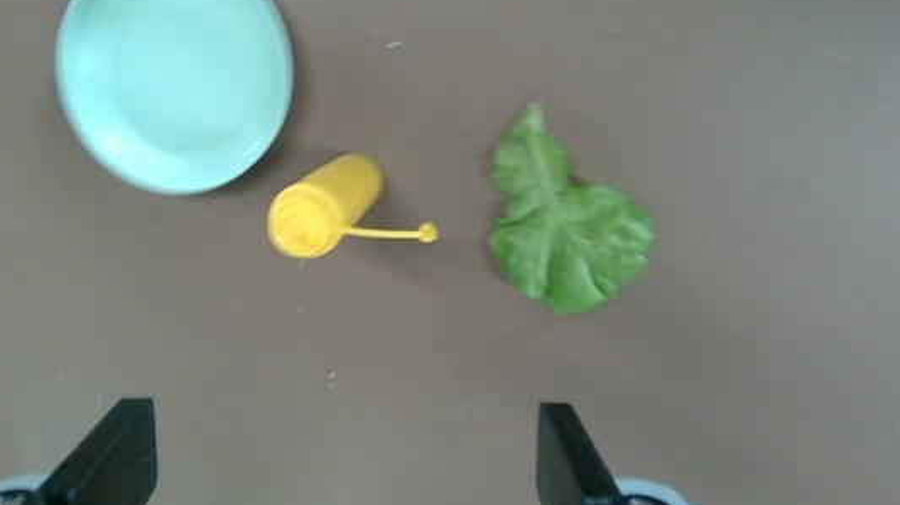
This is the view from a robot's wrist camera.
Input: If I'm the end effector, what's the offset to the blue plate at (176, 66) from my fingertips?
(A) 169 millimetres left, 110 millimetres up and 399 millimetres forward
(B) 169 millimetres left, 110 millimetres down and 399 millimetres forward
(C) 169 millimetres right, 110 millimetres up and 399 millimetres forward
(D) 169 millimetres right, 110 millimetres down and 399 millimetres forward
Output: A
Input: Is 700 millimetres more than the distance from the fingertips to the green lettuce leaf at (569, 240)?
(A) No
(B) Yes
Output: B
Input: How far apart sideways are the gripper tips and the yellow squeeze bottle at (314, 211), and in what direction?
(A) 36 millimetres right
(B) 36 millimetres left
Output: B
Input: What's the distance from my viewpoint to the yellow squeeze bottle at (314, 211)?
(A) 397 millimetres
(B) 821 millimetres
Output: A
